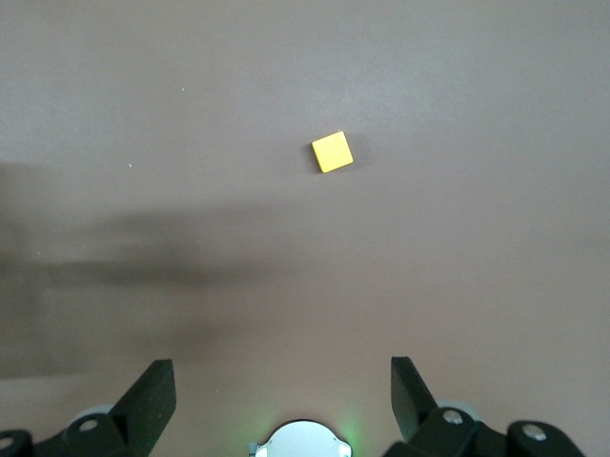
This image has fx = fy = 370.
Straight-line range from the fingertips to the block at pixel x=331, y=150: 43.7 cm.
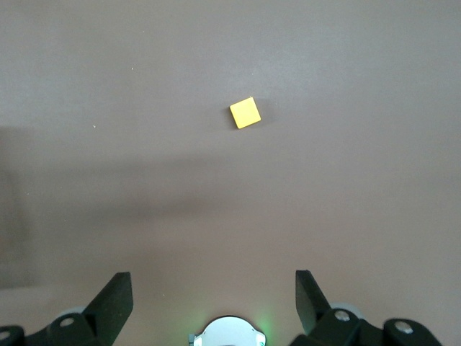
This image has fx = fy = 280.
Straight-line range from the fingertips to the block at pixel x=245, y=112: 44.1 cm.
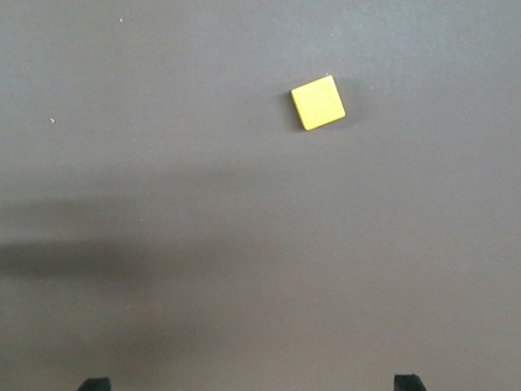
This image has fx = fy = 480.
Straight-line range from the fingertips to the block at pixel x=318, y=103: 43.2 cm.
